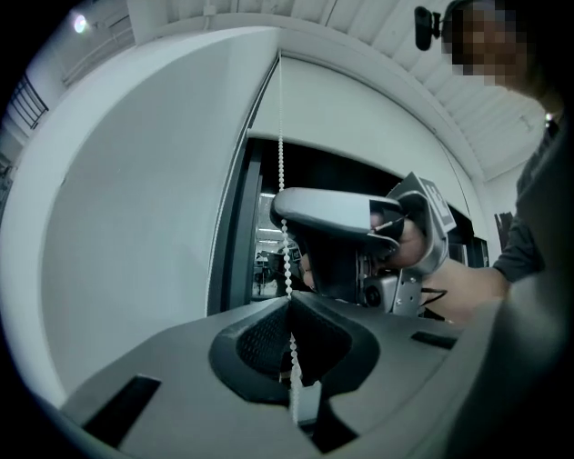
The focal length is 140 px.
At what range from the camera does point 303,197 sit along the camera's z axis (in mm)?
101

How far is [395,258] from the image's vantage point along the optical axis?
10.9 centimetres

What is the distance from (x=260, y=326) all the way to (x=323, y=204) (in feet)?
0.296

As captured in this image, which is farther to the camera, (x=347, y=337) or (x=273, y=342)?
(x=273, y=342)

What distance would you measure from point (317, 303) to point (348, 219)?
0.063m

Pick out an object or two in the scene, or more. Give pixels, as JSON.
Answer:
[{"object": "blind", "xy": [360, 116]}, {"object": "bead chain", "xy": [281, 163]}]

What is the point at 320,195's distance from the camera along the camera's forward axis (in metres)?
0.100

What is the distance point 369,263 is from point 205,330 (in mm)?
143

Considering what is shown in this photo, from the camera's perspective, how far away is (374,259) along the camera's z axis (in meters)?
0.122

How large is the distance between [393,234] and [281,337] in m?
0.123

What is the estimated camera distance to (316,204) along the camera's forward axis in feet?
0.328

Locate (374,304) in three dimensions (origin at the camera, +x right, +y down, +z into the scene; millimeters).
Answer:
(80, 69, 104)

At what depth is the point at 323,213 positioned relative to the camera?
0.322 feet

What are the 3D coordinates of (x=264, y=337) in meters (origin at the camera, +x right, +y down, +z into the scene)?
(-0.014, 0.065, 0.069)

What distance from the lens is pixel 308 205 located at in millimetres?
100

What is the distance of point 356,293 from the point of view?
0.394ft

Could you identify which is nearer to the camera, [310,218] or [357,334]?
[357,334]

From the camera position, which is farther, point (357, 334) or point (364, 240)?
point (364, 240)
